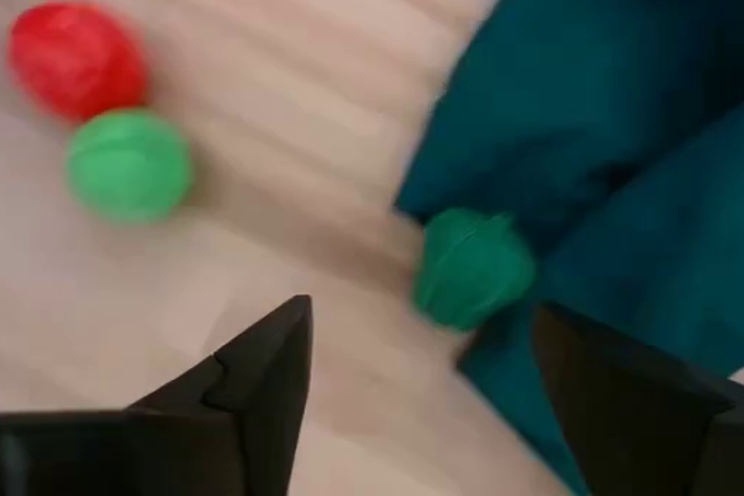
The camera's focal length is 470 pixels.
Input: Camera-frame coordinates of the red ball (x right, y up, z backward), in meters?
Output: (-0.129, 0.078, -0.202)
